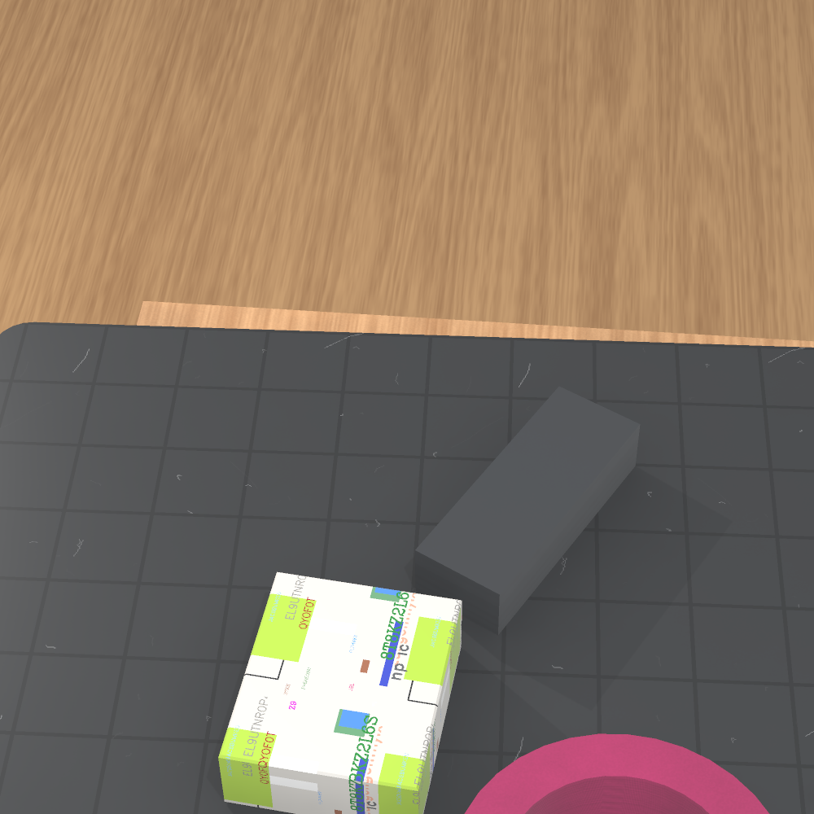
Operator: Is the block seen at (x=527, y=509) out past 400 millimeters from the camera? Write 1 for yes and 0 for no.
Robot: 1
Operator: What's the camera depth reading for pixel (x=263, y=98)? No need to be exact.
Robot: Approx. 2127 millimeters.
Operator: Can you measure the box seen at (x=342, y=699) to the block seen at (x=527, y=509)? No need to be exact.
Robot: Approx. 113 millimeters.
Operator: I need the actual distance from pixel (x=316, y=750) to pixel (x=289, y=746), not the on-screen one. No need to be exact.
Robot: Approx. 9 millimeters.
Operator: How far is pixel (x=479, y=650) from pixel (x=372, y=654)? No need to be exact.
Robot: Approx. 54 millimeters.
Operator: Please tell me the depth of pixel (x=600, y=424) as seen from the camera. No need to be exact.
Robot: Approx. 777 millimeters.
Operator: Depth to pixel (x=372, y=654), please. No need to be exact.
Robot: Approx. 695 millimeters.
